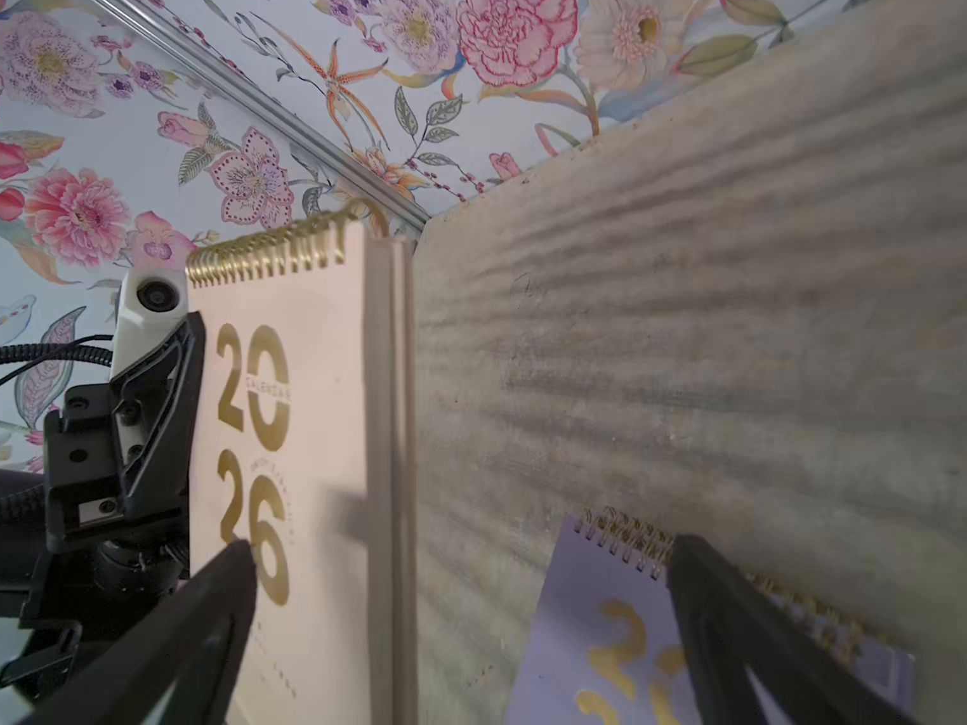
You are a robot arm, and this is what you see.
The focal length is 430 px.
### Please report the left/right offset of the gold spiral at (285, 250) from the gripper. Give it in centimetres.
Left 4.8 centimetres

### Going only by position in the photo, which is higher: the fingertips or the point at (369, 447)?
The point at (369, 447)

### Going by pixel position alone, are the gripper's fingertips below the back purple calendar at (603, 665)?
No

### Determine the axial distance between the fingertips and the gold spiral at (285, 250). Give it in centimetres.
Around 5.3 centimetres

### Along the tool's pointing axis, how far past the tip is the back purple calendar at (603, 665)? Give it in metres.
Around 0.064 metres

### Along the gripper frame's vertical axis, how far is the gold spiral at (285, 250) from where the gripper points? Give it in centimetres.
Up 5.3 centimetres

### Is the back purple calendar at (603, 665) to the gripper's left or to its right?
Right

